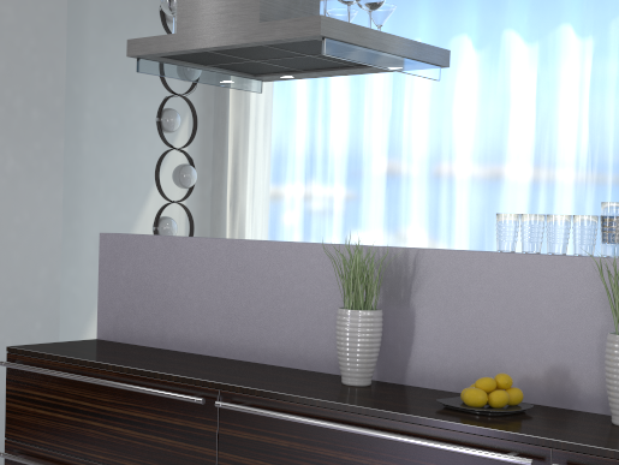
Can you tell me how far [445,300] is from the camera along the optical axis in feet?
11.3

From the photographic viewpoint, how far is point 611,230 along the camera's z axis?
315 centimetres

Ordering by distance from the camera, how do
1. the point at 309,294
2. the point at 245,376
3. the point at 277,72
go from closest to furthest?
the point at 245,376, the point at 309,294, the point at 277,72

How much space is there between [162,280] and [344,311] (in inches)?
39.9

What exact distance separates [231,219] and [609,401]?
5.03m

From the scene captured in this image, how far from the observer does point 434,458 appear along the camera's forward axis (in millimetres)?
2905

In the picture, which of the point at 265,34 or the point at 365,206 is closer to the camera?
the point at 265,34

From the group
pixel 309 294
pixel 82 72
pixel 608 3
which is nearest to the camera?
pixel 309 294

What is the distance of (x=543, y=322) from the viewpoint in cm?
324

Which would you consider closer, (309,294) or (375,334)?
(375,334)

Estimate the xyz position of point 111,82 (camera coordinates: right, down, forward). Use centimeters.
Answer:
(-134, -102, 718)

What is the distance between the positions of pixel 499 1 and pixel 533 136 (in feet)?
2.81

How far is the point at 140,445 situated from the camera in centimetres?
357

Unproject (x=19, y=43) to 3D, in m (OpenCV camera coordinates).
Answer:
(-1.51, -0.99, 5.50)

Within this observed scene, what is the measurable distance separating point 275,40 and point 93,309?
3.65m

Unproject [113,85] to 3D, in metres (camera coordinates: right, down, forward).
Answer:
(-1.33, -1.00, 7.20)

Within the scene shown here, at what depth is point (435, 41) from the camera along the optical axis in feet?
22.4

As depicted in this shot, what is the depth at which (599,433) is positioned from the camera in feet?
9.29

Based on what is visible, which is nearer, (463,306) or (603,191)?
(463,306)

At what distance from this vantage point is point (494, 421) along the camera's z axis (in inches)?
115

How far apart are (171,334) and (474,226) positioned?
9.71 ft

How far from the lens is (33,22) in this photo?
18.2 ft

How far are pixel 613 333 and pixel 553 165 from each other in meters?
3.50
